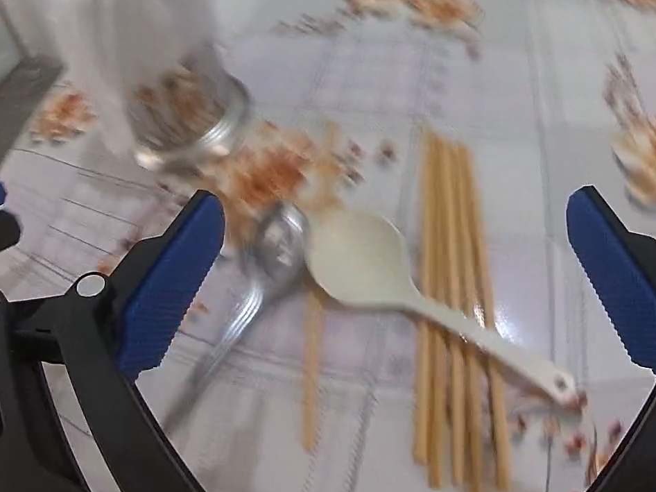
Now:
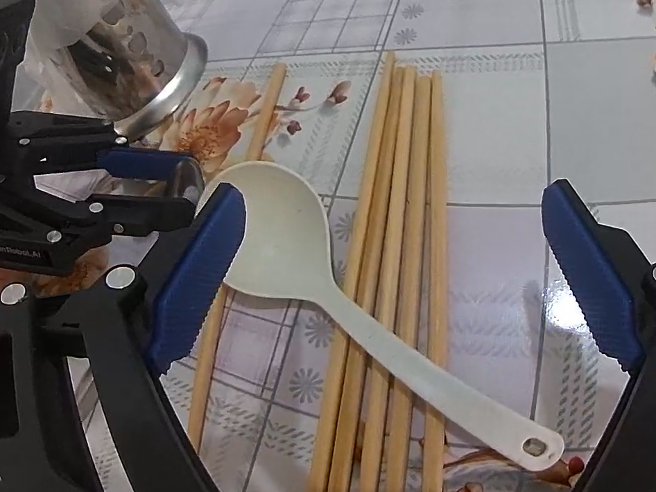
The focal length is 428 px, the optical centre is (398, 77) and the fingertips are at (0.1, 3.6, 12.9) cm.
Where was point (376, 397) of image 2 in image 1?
[456, 368]
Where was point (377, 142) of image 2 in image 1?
[428, 193]
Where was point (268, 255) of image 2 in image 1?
[358, 276]
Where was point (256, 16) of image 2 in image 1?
[294, 68]
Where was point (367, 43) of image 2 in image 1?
[402, 110]
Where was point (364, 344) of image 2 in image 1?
[457, 332]
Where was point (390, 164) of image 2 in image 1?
[441, 210]
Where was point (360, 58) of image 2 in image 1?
[399, 123]
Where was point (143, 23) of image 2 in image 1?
[206, 66]
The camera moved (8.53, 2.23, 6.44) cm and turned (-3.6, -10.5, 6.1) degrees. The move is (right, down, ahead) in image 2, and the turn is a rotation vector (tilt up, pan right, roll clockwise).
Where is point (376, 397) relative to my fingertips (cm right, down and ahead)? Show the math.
Same point in image 1: (456, 368)
Lens distortion: too large to triangulate
Depth ≈ 11.6 cm
Right of the camera ≈ -0.8 cm
Down from the camera ≈ 11.0 cm
From the fingertips = (right, down, depth) − fingertips = (-0.8, 11.0, 11.6) − (0.1, 3.6, 12.9) = (-0.9, 7.4, -1.3) cm
Would the fingertips close on that exact spot? no
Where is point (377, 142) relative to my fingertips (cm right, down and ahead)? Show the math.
Same point in image 1: (428, 193)
Lens distortion: small
With the camera's turn undone = (428, 193) rotated by (3.6, 10.5, -6.1) degrees = (519, 160)
Disparity in x = 519 − 377 = 142 px
Pixels from centre = 519 − 398 = 121 px
Depth = (focal length × move right − pixels from centre × move ahead) / disparity = (428 × 8.53 − 121 × 6.44) / 142 = (3650.84 − 779.24) / 142 = 2871.6 / 142 = 20.2 cm
Right of the camera = (x − centre x) × depth / focal length = (377 − 398) × 20.2 / 428 = -1.0 cm
Down from the camera = (y − centre y) × depth / focal length = (142 − 77) × 20.2 / 428 = 3.1 cm
From the fingertips = (right, down, depth) − fingertips = (-1.0, 3.1, 20.2) − (0.1, 3.6, 12.9) = (-1.1, -0.5, 7.3) cm
Would the fingertips close on that exact spot? no
